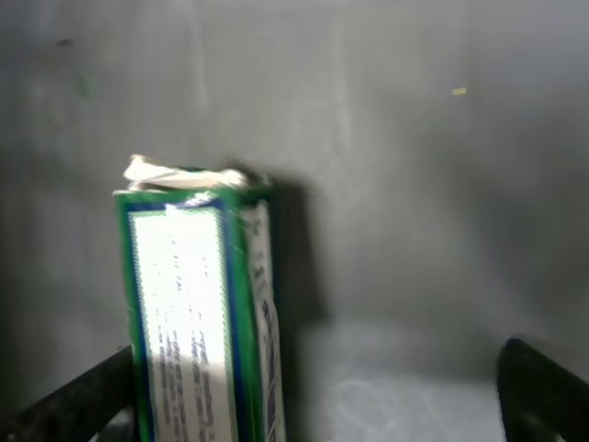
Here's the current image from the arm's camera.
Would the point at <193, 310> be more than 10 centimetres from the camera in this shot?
No.
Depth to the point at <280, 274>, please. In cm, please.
10.8
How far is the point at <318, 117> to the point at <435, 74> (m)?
0.030
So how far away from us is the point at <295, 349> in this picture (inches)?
4.3
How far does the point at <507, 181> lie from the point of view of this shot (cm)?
9.0
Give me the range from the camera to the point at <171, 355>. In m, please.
0.084
